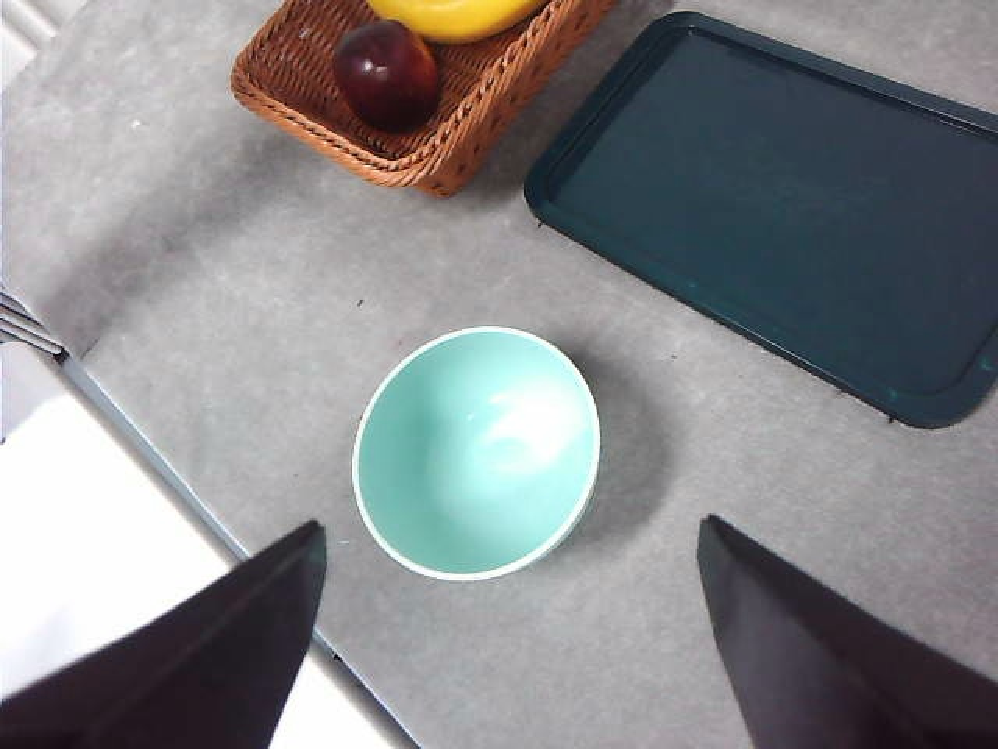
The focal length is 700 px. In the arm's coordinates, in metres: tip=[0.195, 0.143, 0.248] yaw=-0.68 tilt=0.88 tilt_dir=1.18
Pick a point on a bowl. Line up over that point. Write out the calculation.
Bowl: pixel (476, 453)
Going straight down, the gripper lands at: (676, 654)
Error right in the image ≈ -0.095 m
Error up in the image ≈ 0.101 m
Image right, in the arm's axes = (cos(yaw), sin(yaw)) = (cos(-0.68), sin(-0.68)) = (0.778, -0.629)
Image up, in the arm's axes = (-sin(yaw), cos(yaw)) = (0.629, 0.778)
Move = error right × image right + error up × image up = -0.095 × (0.778, -0.629) + 0.101 × (0.629, 0.778) = (-0.010, 0.138) m
Target = tip + move = (0.195, 0.143) + (-0.010, 0.138) = (0.185, 0.281) m
Length of the move = √((-0.010)² + 0.138²) = 0.138 m
Lined up already (within 0.02 m)? 0.138 ≥ 0.02, so no
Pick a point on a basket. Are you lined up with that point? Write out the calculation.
Basket: pixel (445, 133)
Going straight down, the gripper lands at: (676, 654)
Error right in the image ≈ -0.091 m
Error up in the image ≈ 0.263 m
Image right, in the arm's axes = (cos(yaw), sin(yaw)) = (cos(-0.68), sin(-0.68)) = (0.778, -0.629)
Image up, in the arm's axes = (-sin(yaw), cos(yaw)) = (0.629, 0.778)
Move = error right × image right + error up × image up = -0.091 × (0.778, -0.629) + 0.263 × (0.629, 0.778) = (0.095, 0.262) m
Target = tip + move = (0.195, 0.143) + (0.095, 0.262) = (0.290, 0.405) m
Length of the move = √(0.095² + 0.262²) = 0.279 m
Lined up (within 0.02 m)? 0.279 ≥ 0.02, so no
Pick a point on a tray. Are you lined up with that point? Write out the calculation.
Tray: pixel (780, 202)
Going straight down, the gripper lands at: (676, 654)
Error right in the image ≈ 0.077 m
Error up in the image ≈ 0.223 m
Image right, in the arm's axes = (cos(yaw), sin(yaw)) = (cos(-0.68), sin(-0.68)) = (0.778, -0.629)
Image up, in the arm's axes = (-sin(yaw), cos(yaw)) = (0.629, 0.778)
Move = error right × image right + error up × image up = 0.077 × (0.778, -0.629) + 0.223 × (0.629, 0.778) = (0.200, 0.125) m
Target = tip + move = (0.195, 0.143) + (0.200, 0.125) = (0.395, 0.268) m
Length of the move = √(0.200² + 0.125²) = 0.236 m
Lined up (within 0.02 m)? 0.236 ≥ 0.02, so no
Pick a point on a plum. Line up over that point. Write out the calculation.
Plum: pixel (385, 74)
Going straight down, the gripper lands at: (676, 654)
Error right in the image ≈ -0.134 m
Error up in the image ≈ 0.324 m
Image right, in the arm's axes = (cos(yaw), sin(yaw)) = (cos(-0.68), sin(-0.68)) = (0.778, -0.629)
Image up, in the arm's axes = (-sin(yaw), cos(yaw)) = (0.629, 0.778)
Move = error right × image right + error up × image up = -0.134 × (0.778, -0.629) + 0.324 × (0.629, 0.778) = (0.100, 0.336) m
Target = tip + move = (0.195, 0.143) + (0.100, 0.336) = (0.295, 0.479) m
Length of the move = √(0.100² + 0.336²) = 0.351 m
Lined up already (within 0.02 m)? 0.351 ≥ 0.02, so no
